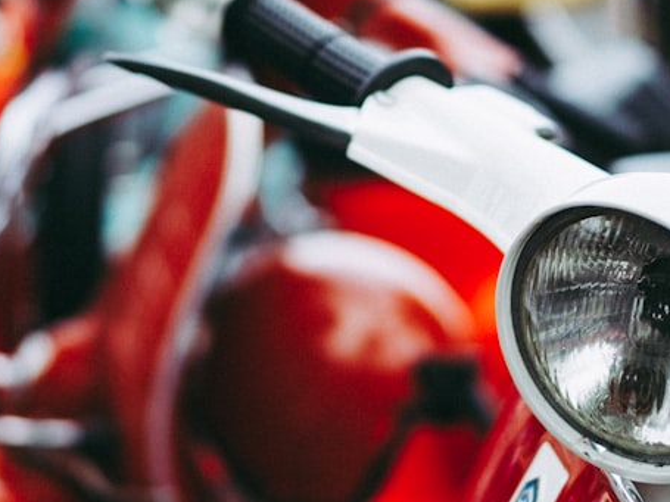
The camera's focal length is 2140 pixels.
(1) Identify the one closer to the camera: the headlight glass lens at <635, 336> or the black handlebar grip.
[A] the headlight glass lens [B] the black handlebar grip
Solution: A
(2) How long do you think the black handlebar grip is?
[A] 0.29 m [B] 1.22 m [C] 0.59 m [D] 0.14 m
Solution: D
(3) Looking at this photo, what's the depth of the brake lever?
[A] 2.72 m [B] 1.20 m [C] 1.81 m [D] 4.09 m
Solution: B
